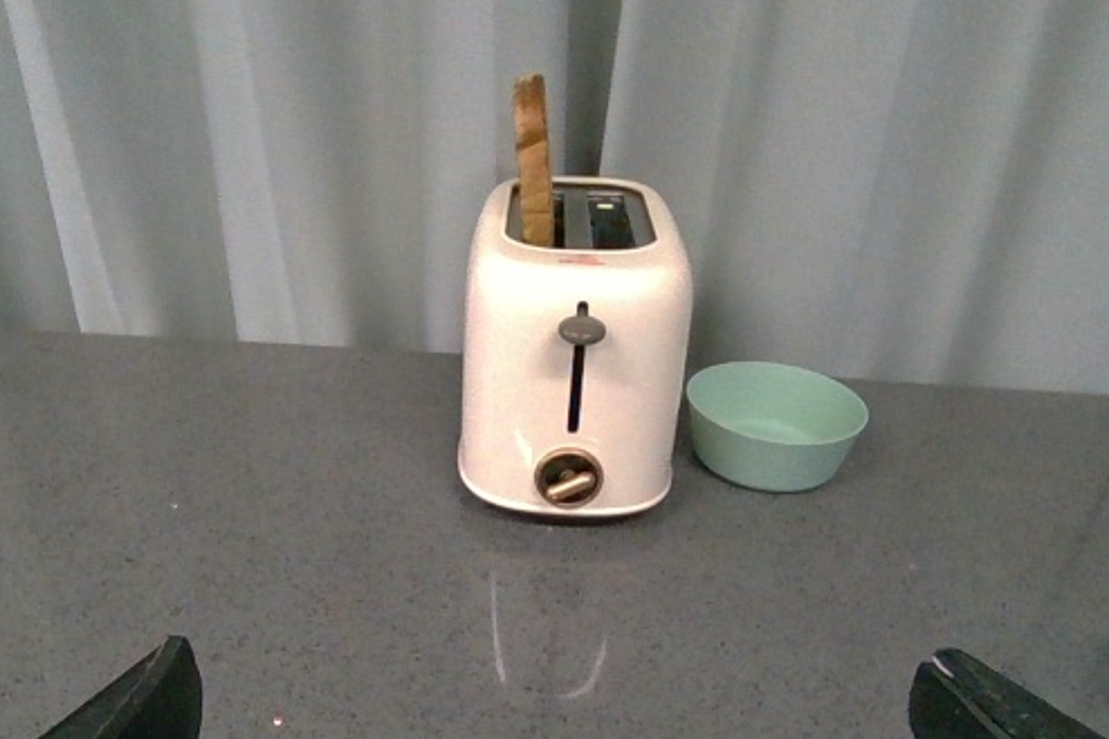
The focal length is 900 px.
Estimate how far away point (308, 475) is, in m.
0.609
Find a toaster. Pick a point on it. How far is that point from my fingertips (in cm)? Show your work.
Where the fingertips would meet: pixel (547, 675), depth ≈ 10.2 cm
Toaster: pixel (575, 322), depth ≈ 46.2 cm
Forward = object depth − fingertip depth = 46.2 − 10.2 = 36.0 cm
Right of the fingertips ≈ 4.6 cm
Down from the fingertips ≈ -10.6 cm
Distance = √(forward² + right² + down²) = √(36.0² + 4.6² + (-10.6)²) = 37.8 cm
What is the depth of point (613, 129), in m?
0.646
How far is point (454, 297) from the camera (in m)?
0.749
